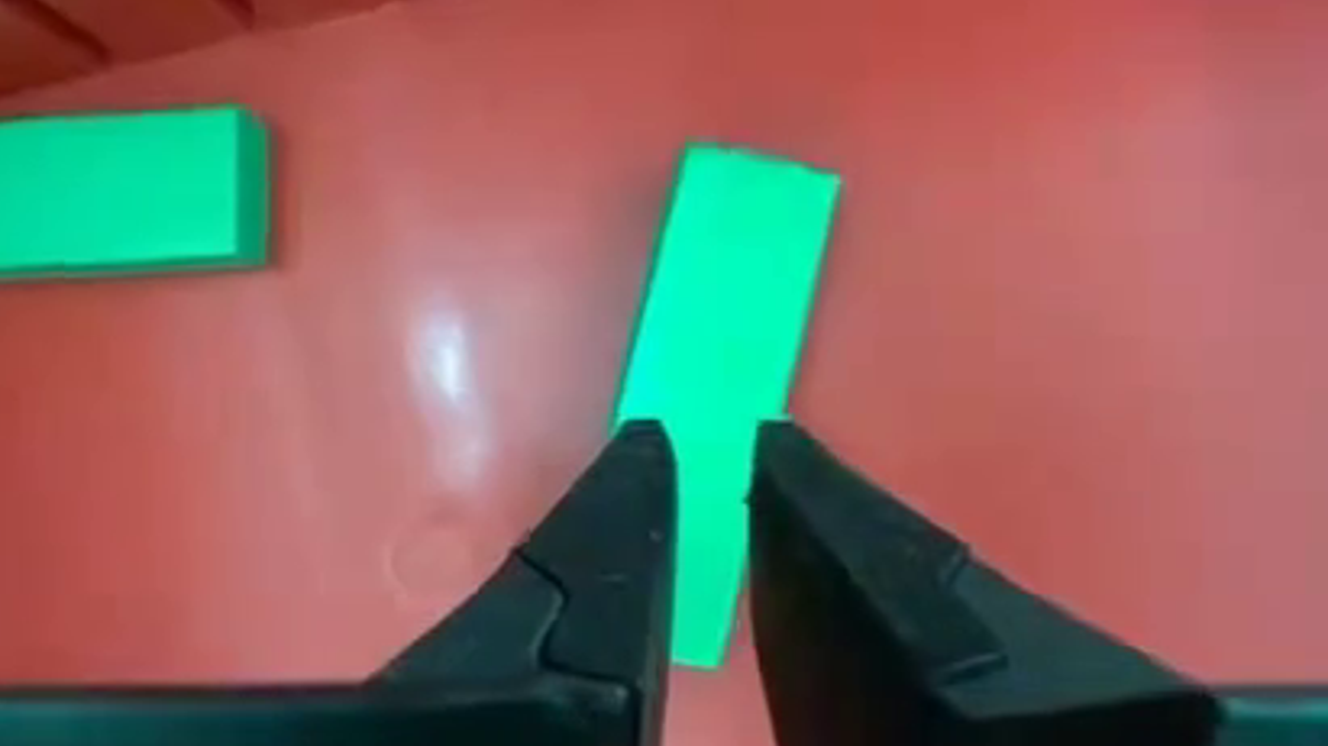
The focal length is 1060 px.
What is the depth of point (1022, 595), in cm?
7.0
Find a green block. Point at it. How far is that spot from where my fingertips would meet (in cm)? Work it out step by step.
Where the fingertips would meet: at (726, 478), depth ≈ 10.9 cm
Green block: at (75, 195), depth ≈ 19.2 cm
Forward = object depth - fingertip depth = 19.2 - 10.9 = 8.3 cm
Right of the fingertips ≈ -11.1 cm
Down from the fingertips ≈ -3.8 cm
Straight-line distance = √(forward² + right² + down²) = √(8.3² + (-11.1)² + (-3.8)²) = 14.4 cm
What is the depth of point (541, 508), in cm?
20.0
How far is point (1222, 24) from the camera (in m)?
0.201
